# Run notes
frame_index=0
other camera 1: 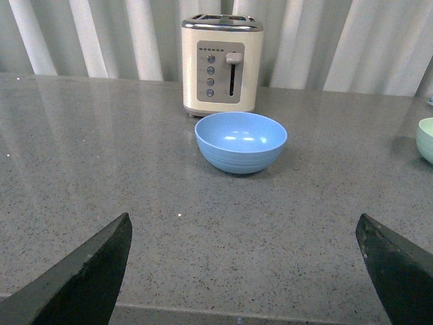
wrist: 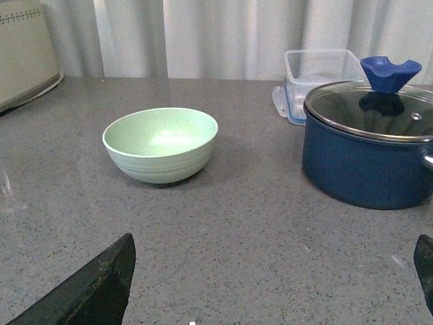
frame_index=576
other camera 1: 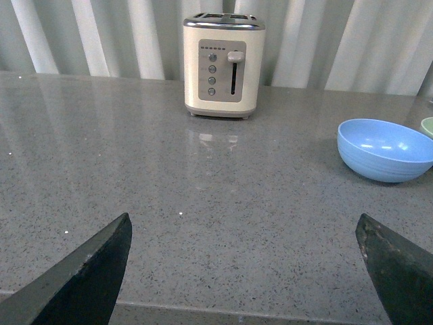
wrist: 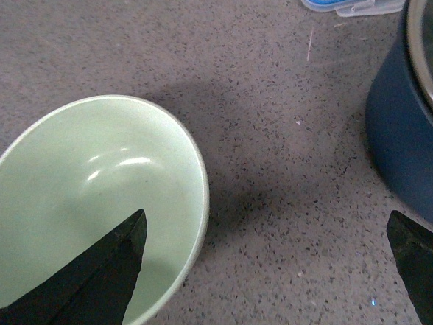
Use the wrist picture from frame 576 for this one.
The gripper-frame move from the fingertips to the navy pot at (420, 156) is 0.077 metres to the right, 0.001 metres up and 0.040 metres forward.
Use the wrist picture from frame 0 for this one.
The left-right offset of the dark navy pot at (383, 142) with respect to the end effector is 0.121 metres to the right.
